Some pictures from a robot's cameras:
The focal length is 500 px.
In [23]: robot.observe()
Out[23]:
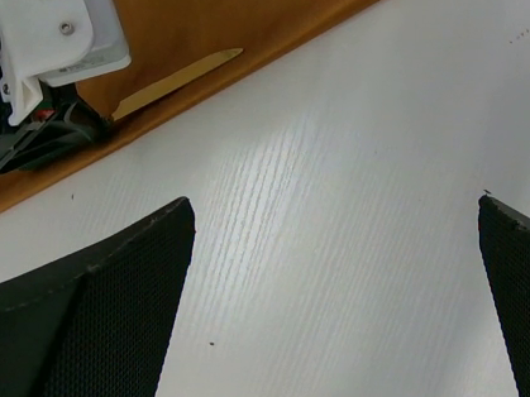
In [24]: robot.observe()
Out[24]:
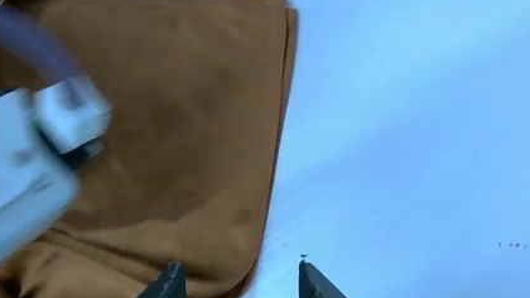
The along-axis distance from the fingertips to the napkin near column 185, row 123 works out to 6 inches.
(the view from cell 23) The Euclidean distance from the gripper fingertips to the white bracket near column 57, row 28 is 6 inches.
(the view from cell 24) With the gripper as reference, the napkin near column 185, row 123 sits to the left.
